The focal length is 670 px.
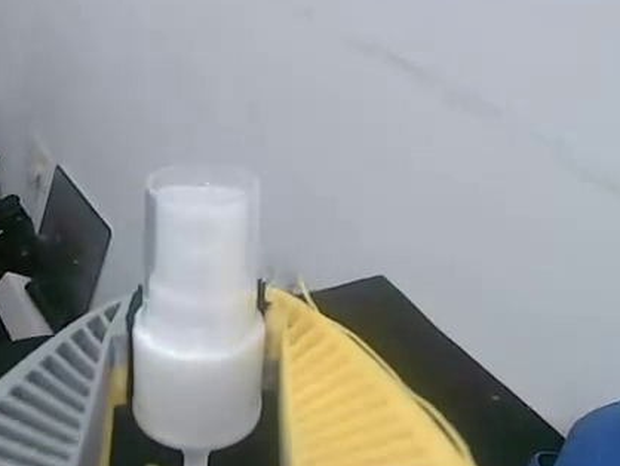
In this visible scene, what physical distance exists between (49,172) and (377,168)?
0.89 m

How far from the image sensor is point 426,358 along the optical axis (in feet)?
2.30

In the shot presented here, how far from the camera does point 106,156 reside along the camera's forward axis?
1.24m

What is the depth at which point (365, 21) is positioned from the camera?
0.78 m

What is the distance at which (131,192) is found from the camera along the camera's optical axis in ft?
3.89

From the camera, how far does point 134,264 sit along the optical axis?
1.20m

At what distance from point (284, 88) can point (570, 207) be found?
39.6cm

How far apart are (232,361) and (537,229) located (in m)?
0.59

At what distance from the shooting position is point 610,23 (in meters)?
0.60

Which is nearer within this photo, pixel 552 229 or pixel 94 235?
pixel 552 229

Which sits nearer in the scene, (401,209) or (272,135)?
(401,209)

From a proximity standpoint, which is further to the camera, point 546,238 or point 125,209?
point 125,209

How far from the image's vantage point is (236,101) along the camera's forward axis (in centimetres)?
95.6

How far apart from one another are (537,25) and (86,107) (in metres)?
0.90

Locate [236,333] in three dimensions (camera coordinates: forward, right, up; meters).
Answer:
(0.119, -0.013, -0.018)

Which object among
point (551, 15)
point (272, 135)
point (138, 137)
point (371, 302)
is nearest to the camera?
point (551, 15)

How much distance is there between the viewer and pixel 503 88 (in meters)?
0.68

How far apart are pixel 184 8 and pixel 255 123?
245mm

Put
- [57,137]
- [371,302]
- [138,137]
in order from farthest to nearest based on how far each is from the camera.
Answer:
[57,137] > [138,137] > [371,302]

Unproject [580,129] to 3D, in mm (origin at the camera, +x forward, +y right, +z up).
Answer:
(631, 238, 93)

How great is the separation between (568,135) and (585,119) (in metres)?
0.02

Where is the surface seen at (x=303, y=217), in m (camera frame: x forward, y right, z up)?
(0.888, -0.009, 0.020)

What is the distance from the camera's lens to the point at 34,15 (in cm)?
138.1
